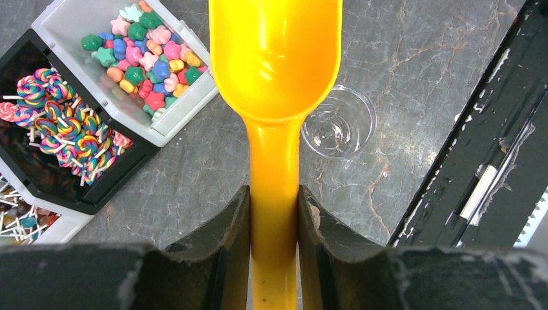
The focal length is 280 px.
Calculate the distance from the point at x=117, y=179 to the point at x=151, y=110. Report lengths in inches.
3.7 in
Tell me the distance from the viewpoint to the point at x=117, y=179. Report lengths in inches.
13.1 in
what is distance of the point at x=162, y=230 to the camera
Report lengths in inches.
14.2 in
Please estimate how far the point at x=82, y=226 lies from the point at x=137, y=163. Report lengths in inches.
4.2 in
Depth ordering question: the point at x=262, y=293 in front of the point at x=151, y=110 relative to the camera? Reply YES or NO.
YES
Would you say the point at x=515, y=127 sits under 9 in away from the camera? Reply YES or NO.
NO
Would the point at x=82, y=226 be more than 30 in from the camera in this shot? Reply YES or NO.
NO
